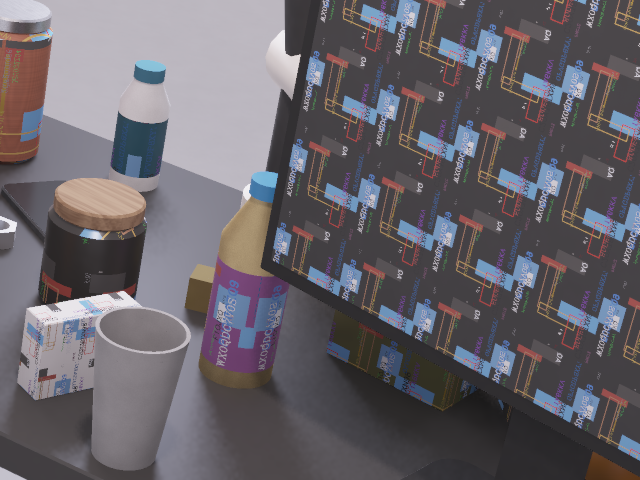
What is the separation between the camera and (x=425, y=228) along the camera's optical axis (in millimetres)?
1195

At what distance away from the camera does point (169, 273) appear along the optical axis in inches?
60.93

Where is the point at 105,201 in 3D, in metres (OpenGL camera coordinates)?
(-0.178, 0.032, -1.422)

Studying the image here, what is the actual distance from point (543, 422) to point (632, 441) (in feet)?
0.225

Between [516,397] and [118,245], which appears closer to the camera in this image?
[516,397]

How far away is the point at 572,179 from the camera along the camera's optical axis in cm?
111.0

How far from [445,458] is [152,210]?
455 millimetres

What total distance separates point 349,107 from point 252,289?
0.202 m

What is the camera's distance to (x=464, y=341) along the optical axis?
1195 millimetres

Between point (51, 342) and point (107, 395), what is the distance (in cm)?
9.6

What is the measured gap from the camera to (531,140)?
112.4 cm

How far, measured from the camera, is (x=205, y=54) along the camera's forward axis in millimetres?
4504

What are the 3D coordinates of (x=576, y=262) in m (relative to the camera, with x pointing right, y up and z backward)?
(0.168, -0.015, -1.122)

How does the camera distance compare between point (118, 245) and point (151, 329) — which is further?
point (118, 245)

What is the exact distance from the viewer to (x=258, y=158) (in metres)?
3.931

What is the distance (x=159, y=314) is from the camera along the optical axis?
1.256m

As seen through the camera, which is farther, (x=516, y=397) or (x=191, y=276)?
(x=191, y=276)

